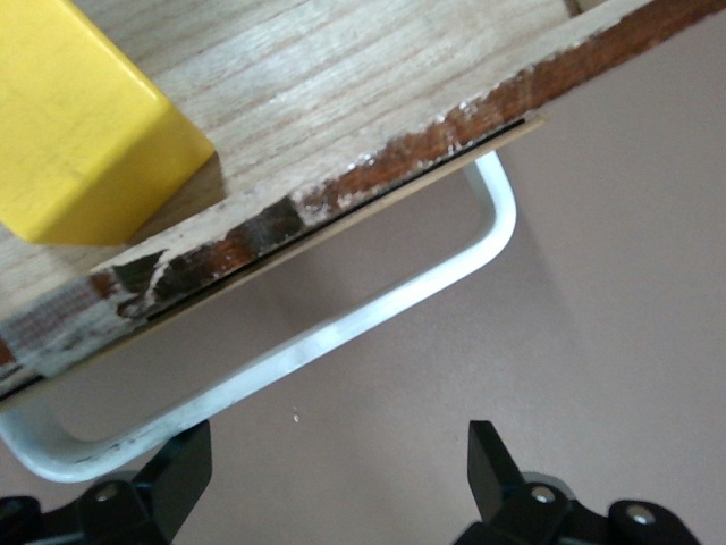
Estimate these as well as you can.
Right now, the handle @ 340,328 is 5.7 cm from the gripper tips.
